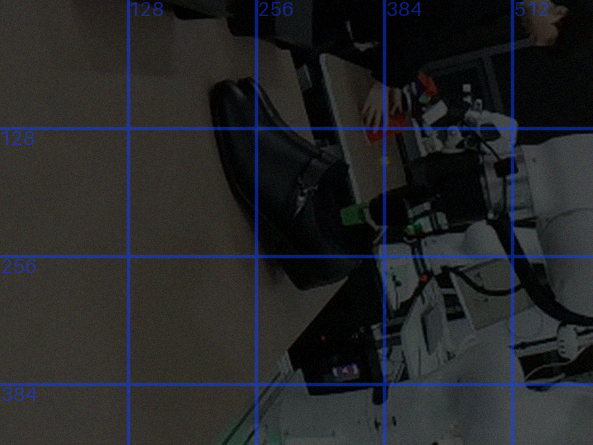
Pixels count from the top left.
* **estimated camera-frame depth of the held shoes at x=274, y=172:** 30.7 inches
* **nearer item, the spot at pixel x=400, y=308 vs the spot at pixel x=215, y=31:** The spot at pixel x=215, y=31
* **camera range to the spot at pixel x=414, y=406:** 39.9 inches
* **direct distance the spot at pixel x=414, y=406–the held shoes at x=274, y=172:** 17.9 inches
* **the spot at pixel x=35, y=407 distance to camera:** 15.3 inches
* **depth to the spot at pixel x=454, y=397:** 39.3 inches
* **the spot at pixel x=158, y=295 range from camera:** 22.4 inches
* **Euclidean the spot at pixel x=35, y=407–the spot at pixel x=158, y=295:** 7.6 inches
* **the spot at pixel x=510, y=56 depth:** 172.5 inches
